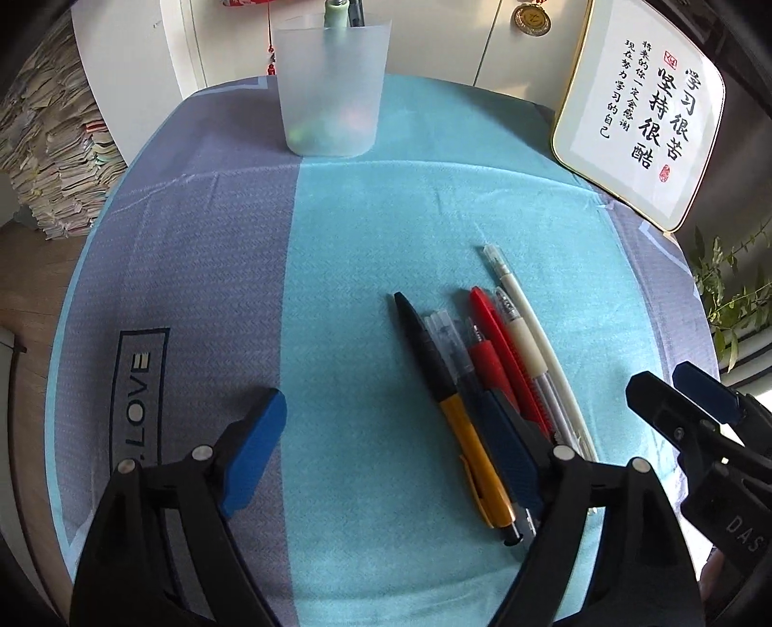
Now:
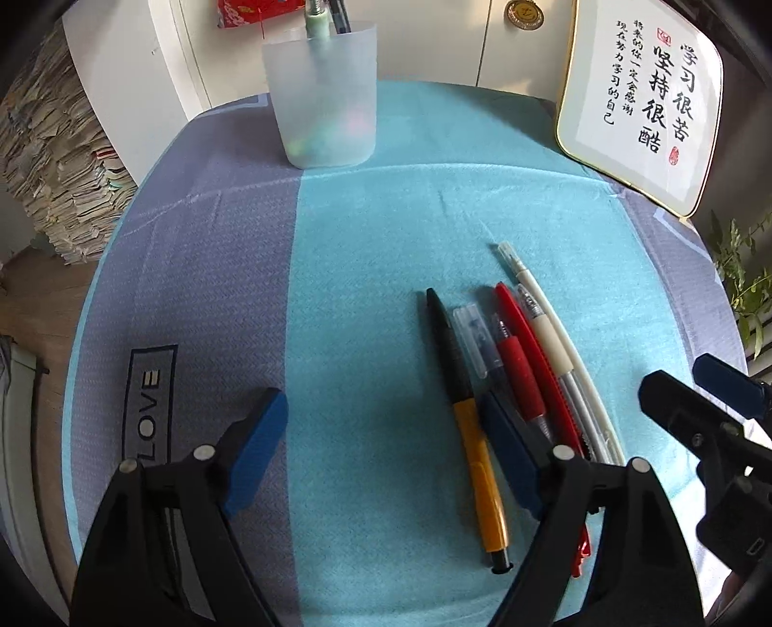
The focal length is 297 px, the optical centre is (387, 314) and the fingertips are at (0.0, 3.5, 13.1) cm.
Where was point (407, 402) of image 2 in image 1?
[400, 395]
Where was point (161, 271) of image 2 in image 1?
[153, 251]
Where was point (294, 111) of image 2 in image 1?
[299, 98]
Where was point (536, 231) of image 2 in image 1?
[526, 235]
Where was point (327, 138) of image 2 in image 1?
[329, 128]
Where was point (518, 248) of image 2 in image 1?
[508, 251]
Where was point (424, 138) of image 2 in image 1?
[423, 135]
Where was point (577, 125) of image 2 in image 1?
[573, 135]
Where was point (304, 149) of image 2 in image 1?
[304, 136]
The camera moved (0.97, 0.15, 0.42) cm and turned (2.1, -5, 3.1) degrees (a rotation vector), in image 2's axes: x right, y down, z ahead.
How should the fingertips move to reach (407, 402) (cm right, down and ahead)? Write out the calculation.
In image 1: (400, 395)
Lens distortion: small
Corrected for the turn = (400, 395) rotated by (-2.1, 5, -3.1) degrees = (431, 406)
Disparity in x = 431 - 407 = 24 px
Pixels from centre = 431 - 387 = 44 px
Depth = (focal length × move right - pixels from centre × move ahead) / disparity = (297 × 0.97 - 44 × 0.42) / 24 = (288.09 - 18.48) / 24 = 269.61 / 24 = 11.2 cm
Right of the camera = (x - centre x) × depth / focal length = (407 - 387) × 11.2 / 297 = 0.8 cm
Down from the camera = (y - centre y) × depth / focal length = (402 - 314) × 11.2 / 297 = 3.3 cm
From the fingertips = (right, down, depth) - fingertips = (0.8, 3.3, 11.2) - (0.0, 3.5, 13.1) = (0.8, -0.2, -1.9) cm
Between the fingers? yes
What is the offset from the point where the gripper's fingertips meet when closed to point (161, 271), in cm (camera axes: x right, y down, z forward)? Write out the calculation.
In image 1: (153, 251)
Lens distortion: too large to triangulate
Depth ≈ 14.5 cm
Right of the camera ≈ -14.2 cm
Down from the camera ≈ -2.7 cm
From the fingertips = (right, down, depth) - fingertips = (-14.2, -2.7, 14.5) - (0.0, 3.5, 13.1) = (-14.2, -6.2, 1.4) cm
Between the fingers? no
